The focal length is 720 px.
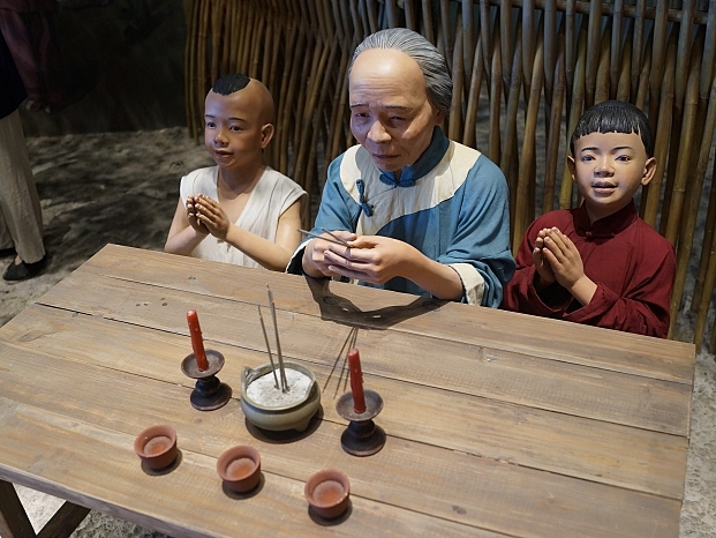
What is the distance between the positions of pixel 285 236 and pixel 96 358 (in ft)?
2.56

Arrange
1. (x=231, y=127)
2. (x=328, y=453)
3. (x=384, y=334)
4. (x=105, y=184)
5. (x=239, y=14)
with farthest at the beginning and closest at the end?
(x=105, y=184) > (x=239, y=14) > (x=231, y=127) > (x=384, y=334) > (x=328, y=453)

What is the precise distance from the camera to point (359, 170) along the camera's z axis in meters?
1.98

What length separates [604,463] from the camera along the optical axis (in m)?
1.32

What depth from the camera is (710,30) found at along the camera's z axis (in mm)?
2230

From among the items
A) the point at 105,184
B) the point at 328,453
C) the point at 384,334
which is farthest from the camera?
the point at 105,184

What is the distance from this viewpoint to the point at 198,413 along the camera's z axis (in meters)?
1.49

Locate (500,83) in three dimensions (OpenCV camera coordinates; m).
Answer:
(0.52, -0.67, 2.59)

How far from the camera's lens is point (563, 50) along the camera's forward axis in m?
2.44

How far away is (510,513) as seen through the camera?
123cm

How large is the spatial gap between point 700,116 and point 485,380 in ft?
4.88

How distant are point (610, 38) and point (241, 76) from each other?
1.23m

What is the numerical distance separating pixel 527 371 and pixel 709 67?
1378mm

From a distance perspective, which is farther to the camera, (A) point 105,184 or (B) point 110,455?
(A) point 105,184

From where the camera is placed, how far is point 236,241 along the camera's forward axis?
6.95 ft

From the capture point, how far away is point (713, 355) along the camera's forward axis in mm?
2900

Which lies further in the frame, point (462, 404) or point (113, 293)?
point (113, 293)

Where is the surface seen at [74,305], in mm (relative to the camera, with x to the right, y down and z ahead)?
(-754, 97, 1891)

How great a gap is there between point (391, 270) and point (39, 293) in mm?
2504

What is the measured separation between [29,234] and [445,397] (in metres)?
2.84

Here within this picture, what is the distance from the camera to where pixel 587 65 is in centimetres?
244

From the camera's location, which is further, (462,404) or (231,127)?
(231,127)

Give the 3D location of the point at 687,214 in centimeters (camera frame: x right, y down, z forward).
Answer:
(120, -20, 263)
